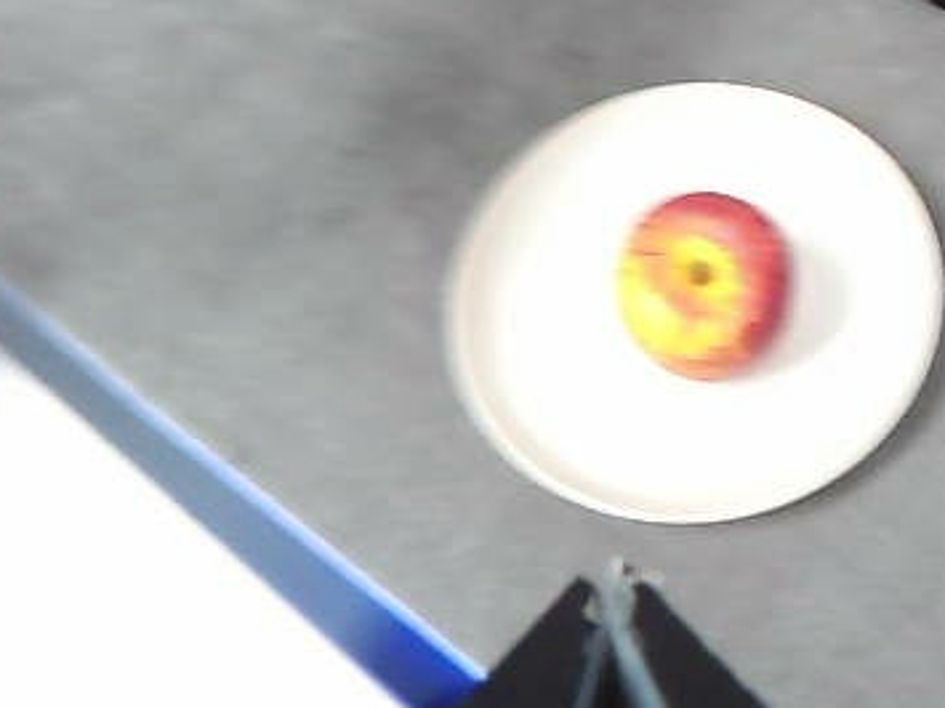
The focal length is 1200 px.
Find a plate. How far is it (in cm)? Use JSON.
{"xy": [634, 440], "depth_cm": 49.0}
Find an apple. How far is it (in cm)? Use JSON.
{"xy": [704, 267], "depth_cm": 45.1}
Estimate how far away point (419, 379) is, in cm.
52.9
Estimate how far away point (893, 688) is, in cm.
44.0
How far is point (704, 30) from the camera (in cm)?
57.3
